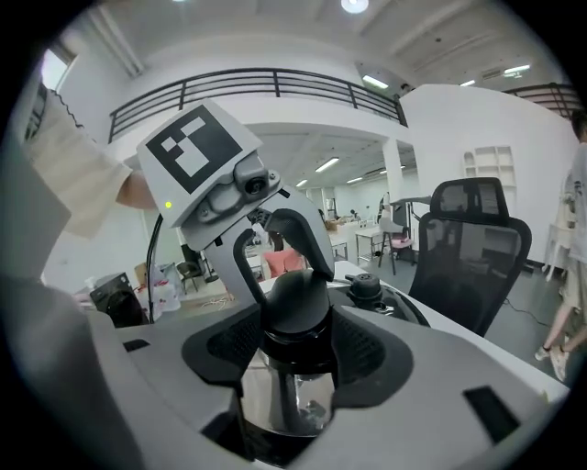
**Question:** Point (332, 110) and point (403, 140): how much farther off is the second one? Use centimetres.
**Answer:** ~48.2 cm.

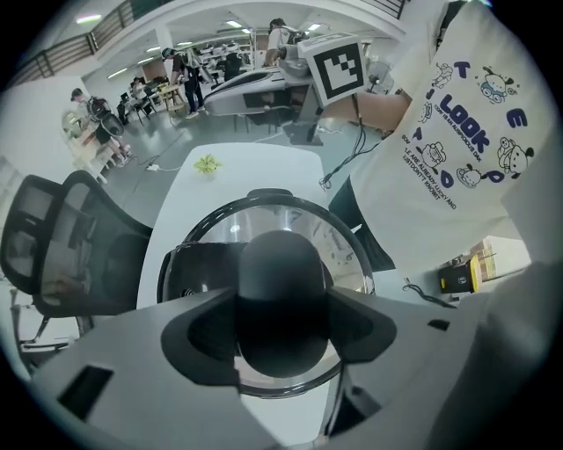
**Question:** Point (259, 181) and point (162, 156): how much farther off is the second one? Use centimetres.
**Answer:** ~129.2 cm.

